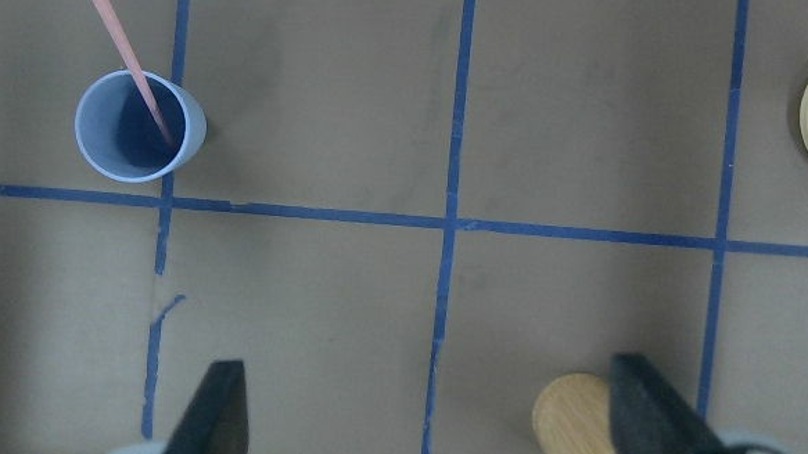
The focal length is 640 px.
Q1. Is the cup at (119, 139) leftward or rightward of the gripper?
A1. Left

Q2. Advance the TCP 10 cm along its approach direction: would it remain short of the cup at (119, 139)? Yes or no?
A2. Yes

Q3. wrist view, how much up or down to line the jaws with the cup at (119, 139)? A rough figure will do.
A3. 2 cm up

